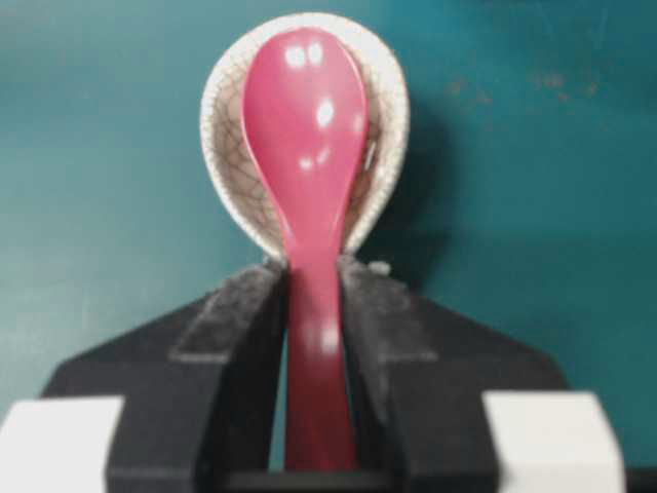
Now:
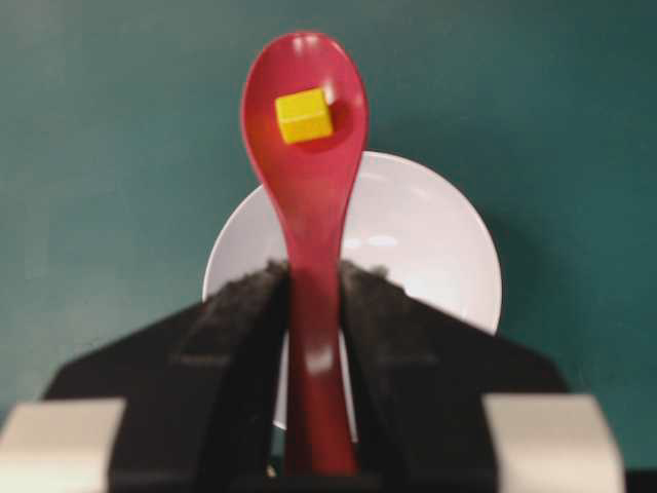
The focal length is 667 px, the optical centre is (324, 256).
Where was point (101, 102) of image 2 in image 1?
out of view
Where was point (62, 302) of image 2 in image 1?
out of view
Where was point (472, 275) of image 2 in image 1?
out of view
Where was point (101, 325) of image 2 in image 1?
out of view
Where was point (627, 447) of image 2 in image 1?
out of view
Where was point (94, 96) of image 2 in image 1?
out of view
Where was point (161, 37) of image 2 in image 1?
out of view
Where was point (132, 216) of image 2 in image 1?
out of view
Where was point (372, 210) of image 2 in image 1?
out of view
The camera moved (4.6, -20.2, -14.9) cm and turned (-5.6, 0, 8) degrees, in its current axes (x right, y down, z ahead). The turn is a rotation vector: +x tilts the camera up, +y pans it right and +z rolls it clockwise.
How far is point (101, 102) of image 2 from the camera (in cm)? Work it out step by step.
In image 1: out of view, so can't triangulate
Depth ≈ 49.5 cm
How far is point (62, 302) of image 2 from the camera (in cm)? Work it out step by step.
In image 1: out of view, so can't triangulate
Depth ≈ 43.6 cm
